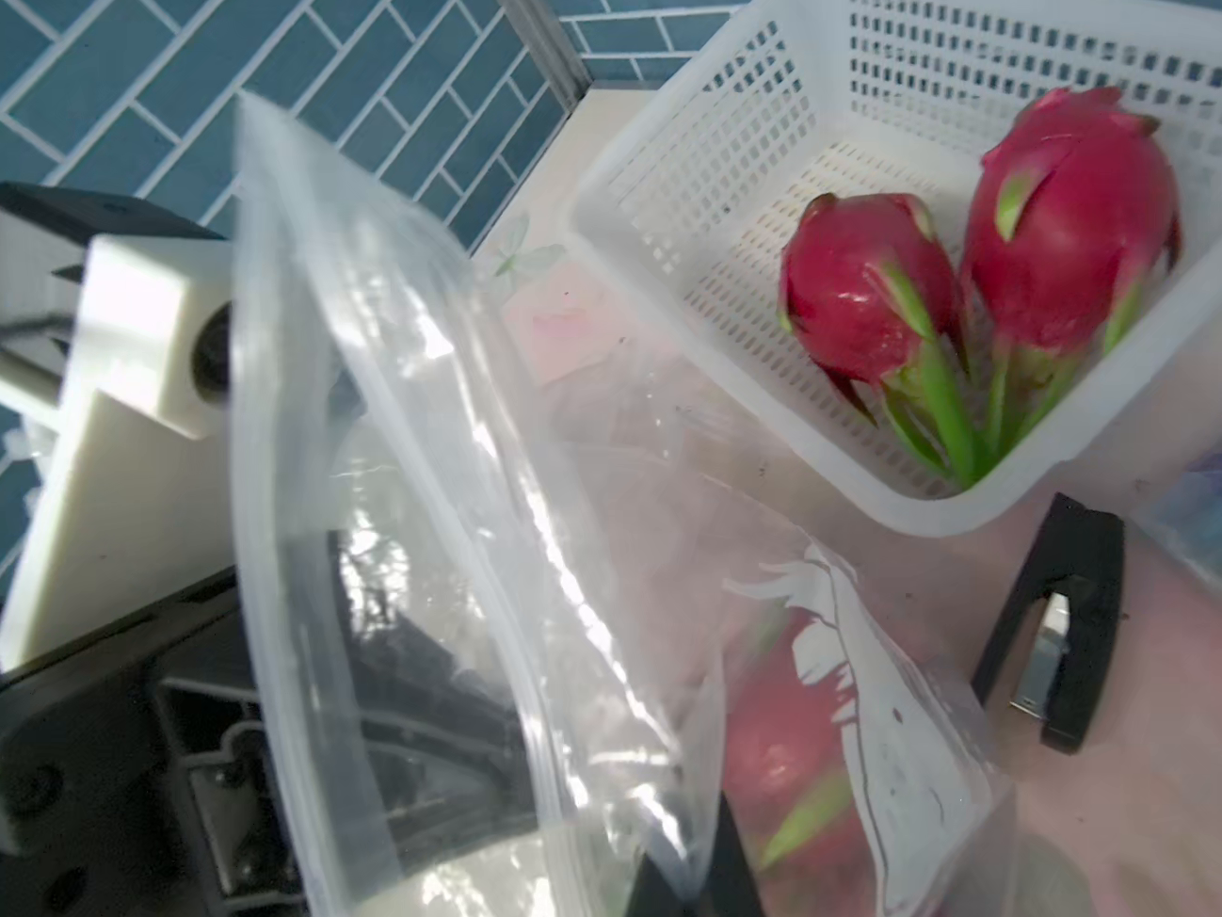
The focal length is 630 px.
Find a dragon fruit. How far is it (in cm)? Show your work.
Position in the image: (872, 299)
Edge pixels: (805, 349), (962, 333)
Size in pixels = sqrt((962 - 805)^2 + (349 - 333)^2) = 158 px
Physical size ≈ 8.2 cm
Distance from the camera = focal length * physical size / size in pixels = 630 * 8.2 / 158 = 32.7 cm
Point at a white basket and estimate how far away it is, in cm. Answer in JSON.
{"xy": [872, 72], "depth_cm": 45.8}
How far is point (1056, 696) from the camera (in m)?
0.274
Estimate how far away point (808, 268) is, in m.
0.344
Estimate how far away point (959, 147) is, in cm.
44.1
